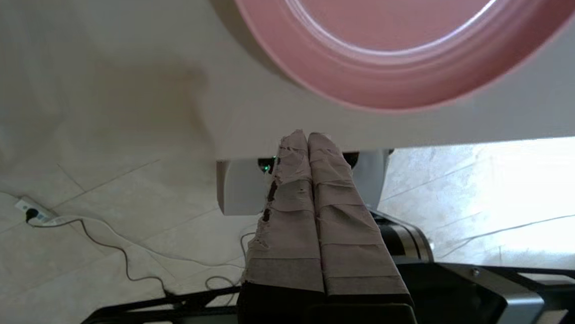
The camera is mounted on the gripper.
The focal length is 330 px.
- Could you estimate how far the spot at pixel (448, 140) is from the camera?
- Around 24.6 cm.
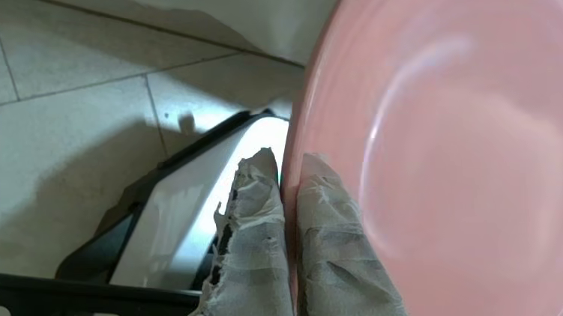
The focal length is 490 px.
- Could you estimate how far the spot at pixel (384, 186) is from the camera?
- Around 16.2 cm.
